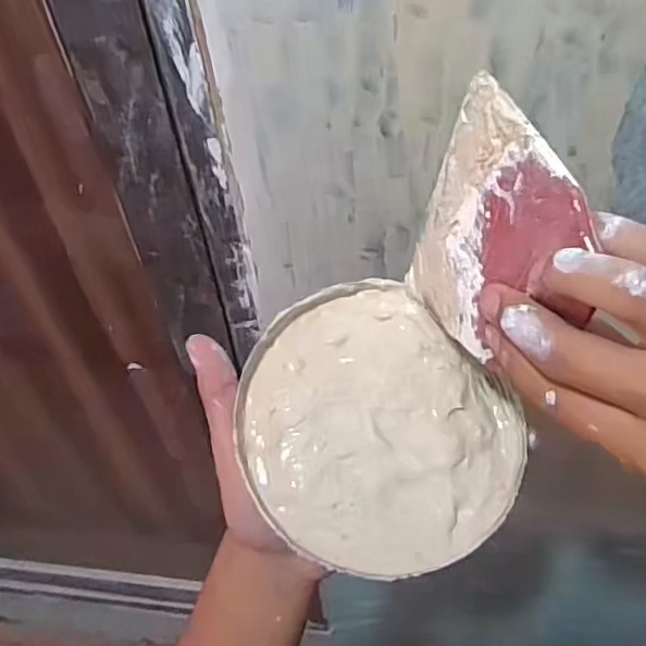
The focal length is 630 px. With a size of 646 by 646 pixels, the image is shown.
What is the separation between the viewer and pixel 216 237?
0.56 metres

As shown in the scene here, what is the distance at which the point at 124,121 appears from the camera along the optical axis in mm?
500

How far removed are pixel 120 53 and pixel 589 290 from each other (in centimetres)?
39.6

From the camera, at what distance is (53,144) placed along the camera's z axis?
881 millimetres

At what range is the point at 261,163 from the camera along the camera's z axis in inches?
19.66

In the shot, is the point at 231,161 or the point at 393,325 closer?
the point at 393,325

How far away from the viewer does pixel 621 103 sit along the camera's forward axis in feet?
1.40

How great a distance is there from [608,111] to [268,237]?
0.28 meters

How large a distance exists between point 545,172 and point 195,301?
17.51 inches

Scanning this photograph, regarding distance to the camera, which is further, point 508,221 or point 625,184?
point 625,184

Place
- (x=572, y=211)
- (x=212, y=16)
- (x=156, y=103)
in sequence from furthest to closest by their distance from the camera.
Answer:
(x=156, y=103)
(x=212, y=16)
(x=572, y=211)

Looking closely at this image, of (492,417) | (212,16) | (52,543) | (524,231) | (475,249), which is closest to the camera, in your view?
(524,231)

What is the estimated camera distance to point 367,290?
1.152ft

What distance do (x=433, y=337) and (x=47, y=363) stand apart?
109.3 centimetres

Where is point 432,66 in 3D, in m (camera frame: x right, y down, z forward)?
(0.074, -0.174, 0.428)

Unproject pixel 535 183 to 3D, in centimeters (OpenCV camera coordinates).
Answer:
(8.3, -5.5, 24.7)

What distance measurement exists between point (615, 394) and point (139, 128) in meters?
0.42

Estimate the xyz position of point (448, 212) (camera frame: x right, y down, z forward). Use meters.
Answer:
(0.060, -0.053, 0.302)

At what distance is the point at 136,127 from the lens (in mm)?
504

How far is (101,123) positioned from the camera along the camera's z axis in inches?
19.82

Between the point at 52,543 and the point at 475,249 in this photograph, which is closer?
the point at 475,249

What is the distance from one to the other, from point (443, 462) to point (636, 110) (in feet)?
0.93

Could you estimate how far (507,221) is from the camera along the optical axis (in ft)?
0.87
